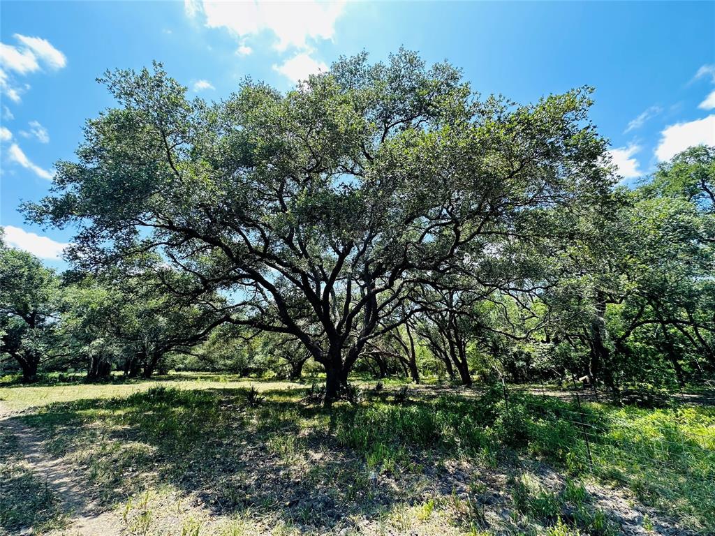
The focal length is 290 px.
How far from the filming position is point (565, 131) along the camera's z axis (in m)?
7.33

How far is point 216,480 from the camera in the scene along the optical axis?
5.36 metres

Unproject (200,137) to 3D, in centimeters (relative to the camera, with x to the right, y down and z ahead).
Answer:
(-506, -421, 942)

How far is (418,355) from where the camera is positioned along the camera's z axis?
39844mm

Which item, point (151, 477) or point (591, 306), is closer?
point (151, 477)

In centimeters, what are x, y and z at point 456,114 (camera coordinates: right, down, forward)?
(278, -428, 820)

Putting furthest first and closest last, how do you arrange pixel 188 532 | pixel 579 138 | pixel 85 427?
pixel 85 427 > pixel 579 138 > pixel 188 532

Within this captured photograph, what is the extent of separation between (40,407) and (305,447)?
1312 cm

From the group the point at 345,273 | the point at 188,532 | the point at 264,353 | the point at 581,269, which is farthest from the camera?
the point at 264,353

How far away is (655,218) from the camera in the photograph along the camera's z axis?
13.7 m

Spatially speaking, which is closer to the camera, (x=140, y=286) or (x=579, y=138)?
(x=579, y=138)

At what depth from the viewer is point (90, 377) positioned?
28.1 m

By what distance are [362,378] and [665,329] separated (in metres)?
24.2

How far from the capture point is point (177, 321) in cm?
1406

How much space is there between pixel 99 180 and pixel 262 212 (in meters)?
4.43

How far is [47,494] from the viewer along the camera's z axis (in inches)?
188

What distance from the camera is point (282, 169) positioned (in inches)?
402

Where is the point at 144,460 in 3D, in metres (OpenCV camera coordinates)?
(-4.49, 4.06, 6.17)

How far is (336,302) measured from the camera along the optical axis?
1884cm

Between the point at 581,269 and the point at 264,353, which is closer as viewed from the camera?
the point at 581,269

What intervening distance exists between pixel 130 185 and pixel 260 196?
408 cm

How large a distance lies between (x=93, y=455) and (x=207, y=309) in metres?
8.36

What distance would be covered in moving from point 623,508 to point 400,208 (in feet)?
25.9
